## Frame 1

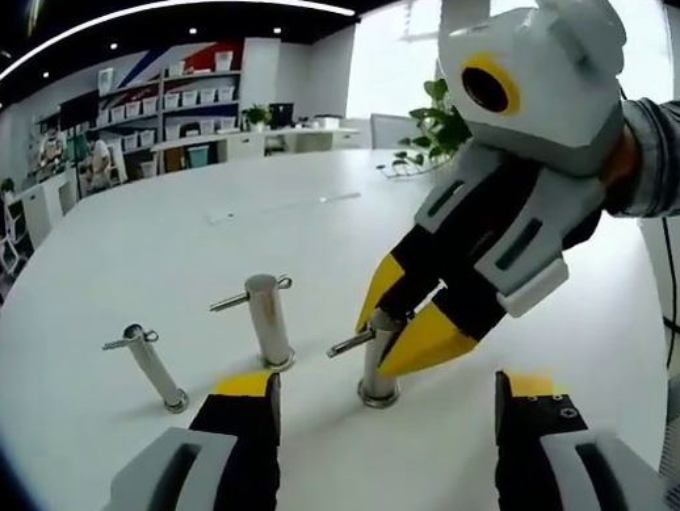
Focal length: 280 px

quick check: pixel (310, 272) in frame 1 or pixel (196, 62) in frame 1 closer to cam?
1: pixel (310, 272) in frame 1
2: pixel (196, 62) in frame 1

1

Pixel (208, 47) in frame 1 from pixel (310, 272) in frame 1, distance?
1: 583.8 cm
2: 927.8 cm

1

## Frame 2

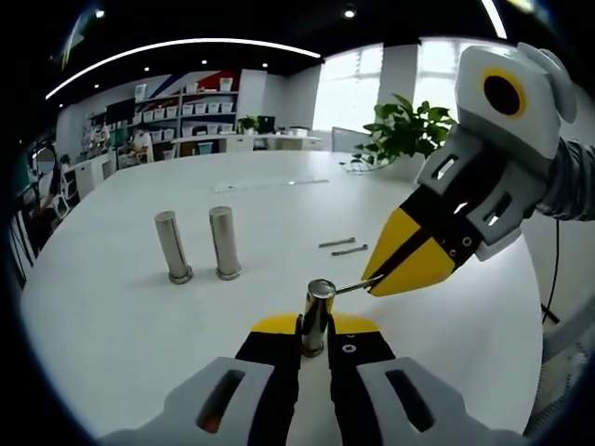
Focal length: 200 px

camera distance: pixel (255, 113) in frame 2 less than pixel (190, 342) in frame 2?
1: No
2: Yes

1

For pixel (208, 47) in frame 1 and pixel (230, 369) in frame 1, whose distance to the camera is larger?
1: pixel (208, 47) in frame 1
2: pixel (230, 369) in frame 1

1

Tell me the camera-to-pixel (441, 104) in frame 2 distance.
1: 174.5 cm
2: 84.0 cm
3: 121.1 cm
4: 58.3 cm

1

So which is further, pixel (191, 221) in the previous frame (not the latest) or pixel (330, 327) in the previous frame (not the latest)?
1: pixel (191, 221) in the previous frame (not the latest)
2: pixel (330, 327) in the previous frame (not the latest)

1

